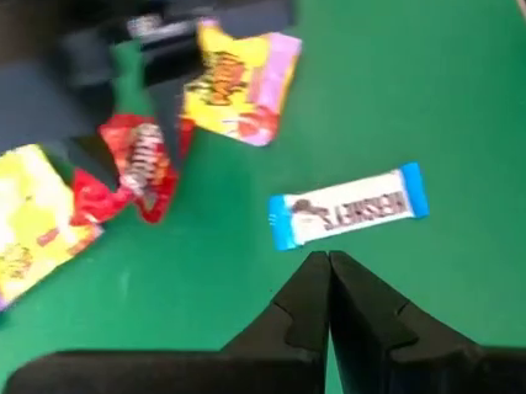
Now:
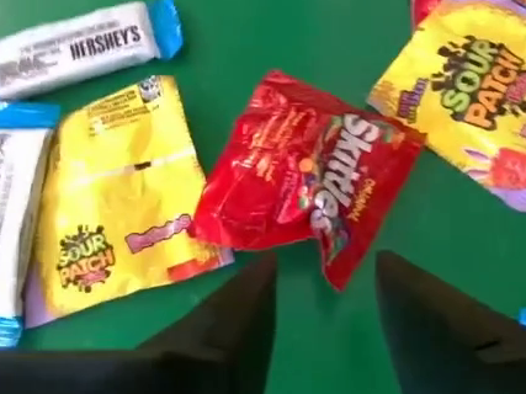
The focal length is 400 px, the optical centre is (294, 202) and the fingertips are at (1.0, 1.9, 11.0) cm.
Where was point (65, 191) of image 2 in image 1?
out of view
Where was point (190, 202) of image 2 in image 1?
[68, 208]
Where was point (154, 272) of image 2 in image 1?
[60, 254]
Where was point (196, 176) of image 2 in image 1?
[64, 192]
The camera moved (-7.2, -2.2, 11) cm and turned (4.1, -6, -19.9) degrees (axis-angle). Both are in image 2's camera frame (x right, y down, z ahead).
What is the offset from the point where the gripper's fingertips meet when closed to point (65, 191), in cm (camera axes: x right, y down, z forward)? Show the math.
Same point in image 1: out of view, so can't triangulate
Depth ≈ 14.9 cm
Right of the camera = (x - centre x) * depth / focal length = (65 - 294) * 14.9 / 400 = -8.5 cm
Down from the camera = (y - centre y) * depth / focal length = (191 - 202) * 14.9 / 400 = -0.4 cm
From the fingertips = (right, down, depth) - fingertips = (-8.5, -0.4, 14.9) - (1.0, 1.9, 11.0) = (-9.5, -2.3, 3.9) cm
Is that point where the fingertips would close? no
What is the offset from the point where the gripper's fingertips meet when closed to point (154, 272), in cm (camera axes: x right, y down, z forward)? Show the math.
Same point in image 1: (60, 254)
Lens distortion: small
With the camera's turn undone = (60, 254) rotated by (-4.1, 6, 19.9) degrees = (103, 207)
Disparity in y = 207 - 272 = -65 px
Pixels from centre = 207 - 202 = 5 px
Depth = (focal length * move down - pixels from centre * move ahead) / disparity = (400 * (-2.2) - 5 * 11) / (-65) = (-880 - 55) / (-65) = -935 / (-65) = 14.4 cm
Right of the camera = (x - centre x) * depth / focal length = (154 - 294) * 14.4 / 400 = -5.0 cm
Down from the camera = (y - centre y) * depth / focal length = (272 - 202) * 14.4 / 400 = 2.5 cm
From the fingertips = (right, down, depth) - fingertips = (-5.0, 2.5, 14.4) - (1.0, 1.9, 11.0) = (-6.0, 0.6, 3.4) cm
Is that point where the fingertips would close? no
